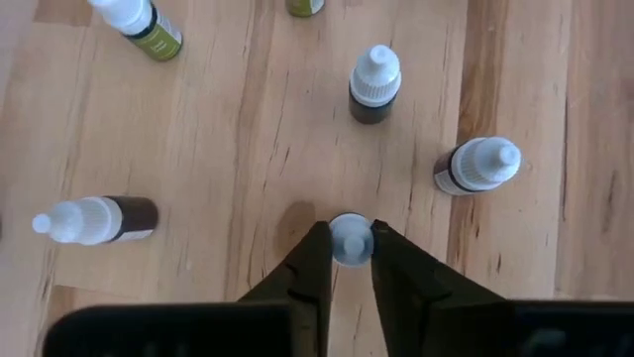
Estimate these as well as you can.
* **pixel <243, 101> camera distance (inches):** 5.8
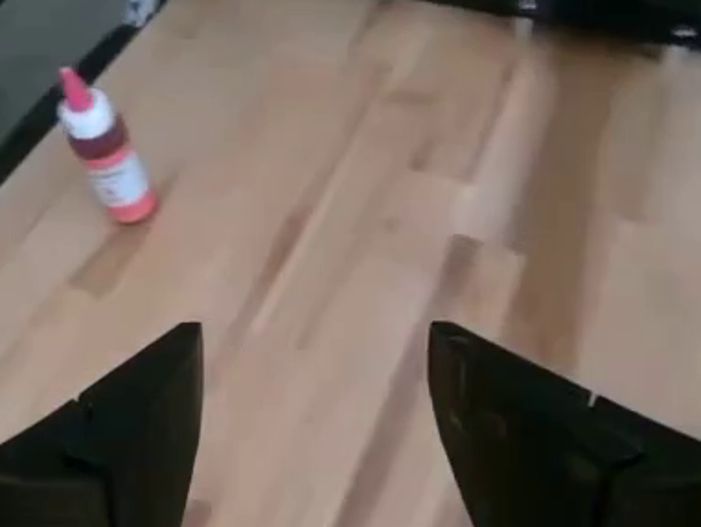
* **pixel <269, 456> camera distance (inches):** 12.2
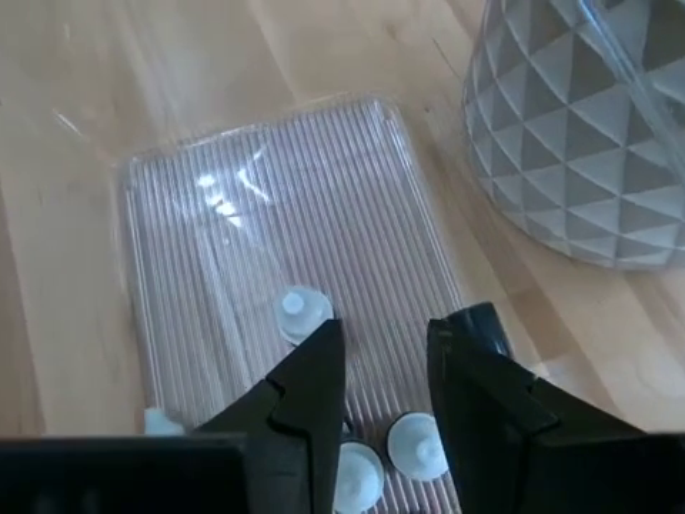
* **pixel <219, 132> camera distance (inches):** 8.0
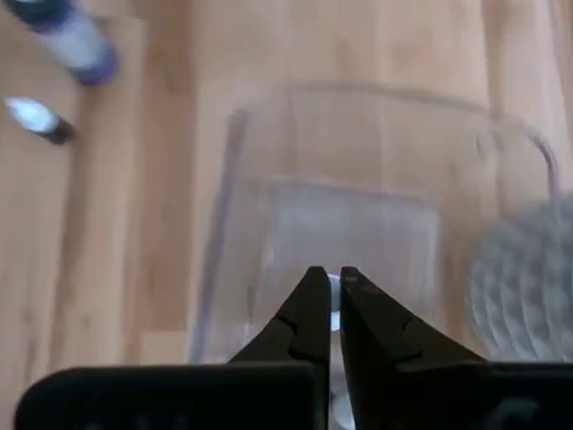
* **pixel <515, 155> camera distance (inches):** 11.3
